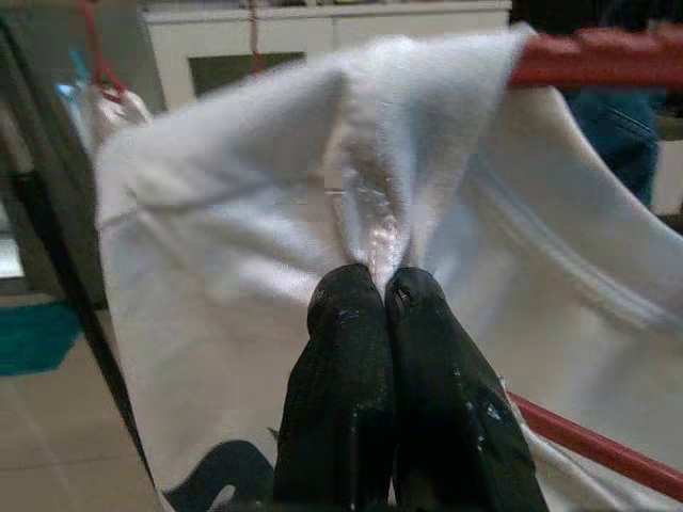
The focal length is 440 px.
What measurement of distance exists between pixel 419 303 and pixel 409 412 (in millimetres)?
21

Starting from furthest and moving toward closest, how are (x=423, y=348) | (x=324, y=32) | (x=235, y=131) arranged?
1. (x=324, y=32)
2. (x=235, y=131)
3. (x=423, y=348)

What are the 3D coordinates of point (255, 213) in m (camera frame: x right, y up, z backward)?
(-0.022, 0.011, -0.107)

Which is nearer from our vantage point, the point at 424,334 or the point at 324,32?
the point at 424,334

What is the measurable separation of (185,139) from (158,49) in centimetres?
90.6

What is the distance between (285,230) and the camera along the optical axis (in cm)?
10.5

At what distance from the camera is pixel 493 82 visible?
8.3 cm

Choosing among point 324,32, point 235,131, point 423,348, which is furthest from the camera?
point 324,32

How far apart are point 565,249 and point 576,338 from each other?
0.025m

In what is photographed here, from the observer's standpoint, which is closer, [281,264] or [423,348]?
[423,348]

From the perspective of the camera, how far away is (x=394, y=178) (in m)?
0.087

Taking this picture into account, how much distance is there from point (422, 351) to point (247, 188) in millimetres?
60

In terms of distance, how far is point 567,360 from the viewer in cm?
11.7

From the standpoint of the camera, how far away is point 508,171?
103 mm

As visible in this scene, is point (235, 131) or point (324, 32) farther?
point (324, 32)

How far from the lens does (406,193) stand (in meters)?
0.089

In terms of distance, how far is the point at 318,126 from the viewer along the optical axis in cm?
9.0

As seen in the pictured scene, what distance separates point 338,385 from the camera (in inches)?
2.36

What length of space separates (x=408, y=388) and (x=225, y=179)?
0.067 meters

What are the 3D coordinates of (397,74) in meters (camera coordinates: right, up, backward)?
(0.009, 0.033, -0.078)

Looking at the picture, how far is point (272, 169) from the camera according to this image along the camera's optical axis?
0.102m

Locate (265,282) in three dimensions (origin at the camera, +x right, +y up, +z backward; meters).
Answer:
(-0.020, -0.006, -0.109)
